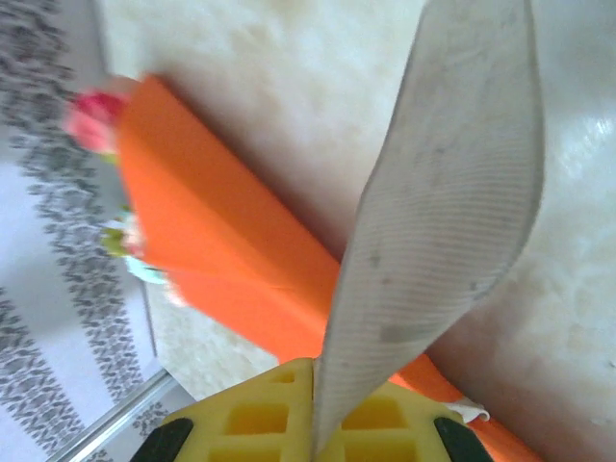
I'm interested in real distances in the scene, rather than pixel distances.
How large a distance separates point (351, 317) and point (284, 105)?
237 millimetres

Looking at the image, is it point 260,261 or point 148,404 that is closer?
point 260,261

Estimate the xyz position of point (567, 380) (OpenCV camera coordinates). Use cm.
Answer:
(16.0, 9.0, 23.1)

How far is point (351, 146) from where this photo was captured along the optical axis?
0.819ft

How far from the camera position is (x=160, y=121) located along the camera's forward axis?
270 mm

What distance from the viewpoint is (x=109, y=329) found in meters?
0.649

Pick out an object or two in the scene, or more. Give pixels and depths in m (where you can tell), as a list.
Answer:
- bouquet (222, 251): 0.249 m
- ribbon (442, 212)

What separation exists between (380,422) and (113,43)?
16.56 inches

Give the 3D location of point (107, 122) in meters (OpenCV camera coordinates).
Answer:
(-0.155, -0.087, 0.289)

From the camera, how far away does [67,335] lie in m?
0.579

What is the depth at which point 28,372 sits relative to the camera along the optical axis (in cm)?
55.9

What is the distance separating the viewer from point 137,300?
66.4cm

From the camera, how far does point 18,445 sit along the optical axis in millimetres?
635

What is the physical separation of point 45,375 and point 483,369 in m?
0.644

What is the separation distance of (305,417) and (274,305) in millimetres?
193

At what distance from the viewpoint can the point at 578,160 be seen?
6.86 inches

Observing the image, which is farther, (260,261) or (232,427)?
(260,261)

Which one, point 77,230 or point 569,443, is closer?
point 569,443
